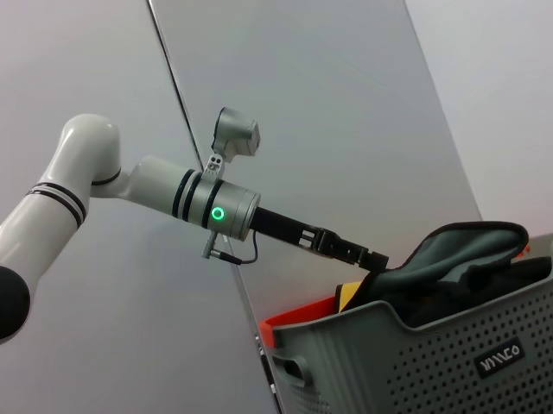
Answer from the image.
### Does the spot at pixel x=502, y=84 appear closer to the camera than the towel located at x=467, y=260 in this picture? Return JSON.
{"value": false}

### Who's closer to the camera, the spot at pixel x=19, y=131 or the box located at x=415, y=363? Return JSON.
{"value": "box located at x=415, y=363"}

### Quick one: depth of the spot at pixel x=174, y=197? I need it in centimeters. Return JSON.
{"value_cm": 54.0}

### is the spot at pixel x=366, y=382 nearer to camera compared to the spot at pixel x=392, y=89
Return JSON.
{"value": true}

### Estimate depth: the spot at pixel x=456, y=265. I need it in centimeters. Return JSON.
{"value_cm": 56.1}

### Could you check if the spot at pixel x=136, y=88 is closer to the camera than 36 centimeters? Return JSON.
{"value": false}

